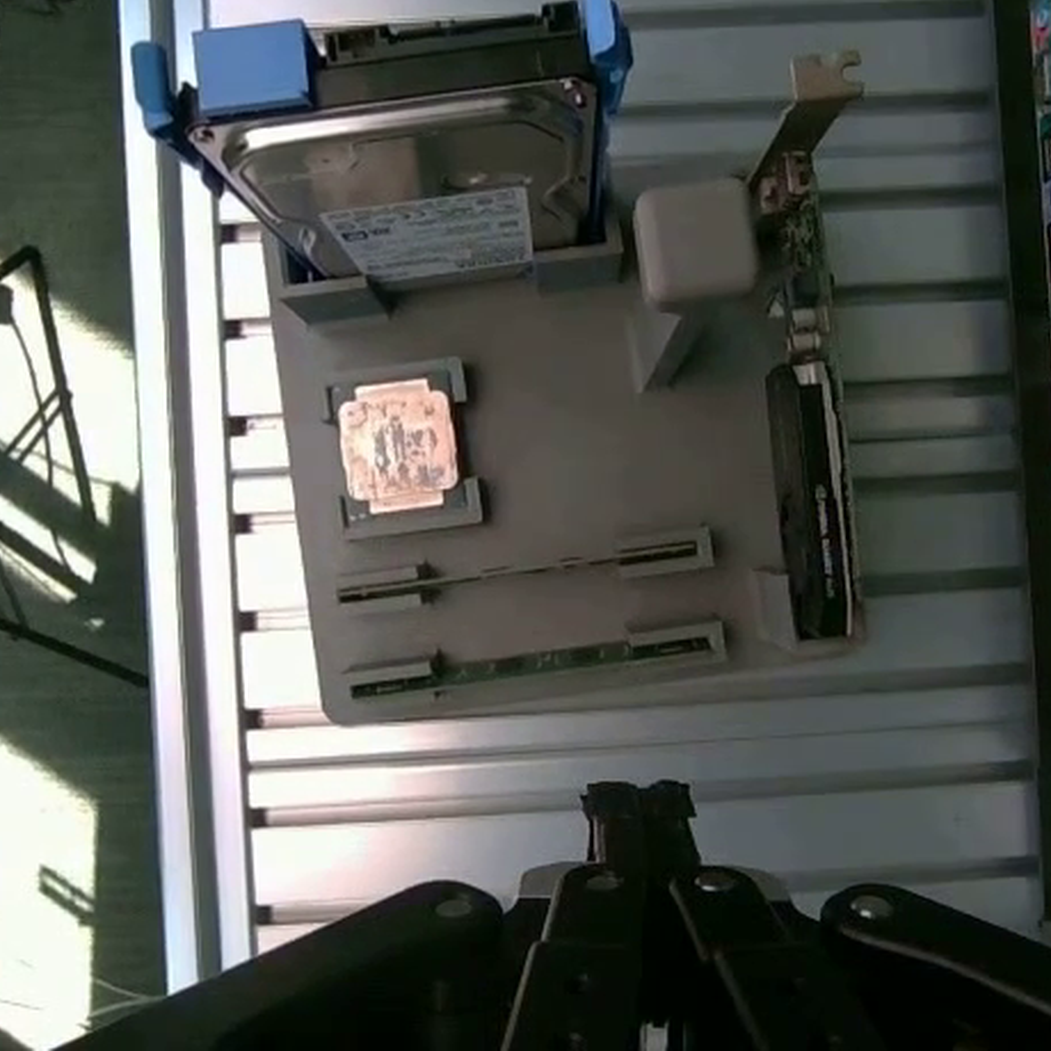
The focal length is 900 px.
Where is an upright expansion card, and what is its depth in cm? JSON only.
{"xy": [812, 492], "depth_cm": 28.8}
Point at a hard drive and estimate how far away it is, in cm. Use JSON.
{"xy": [414, 172], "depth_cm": 24.5}
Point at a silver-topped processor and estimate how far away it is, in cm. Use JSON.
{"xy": [403, 446], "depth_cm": 34.6}
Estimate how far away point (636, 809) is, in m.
0.14
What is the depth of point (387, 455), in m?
0.34
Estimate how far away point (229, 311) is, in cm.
36.7
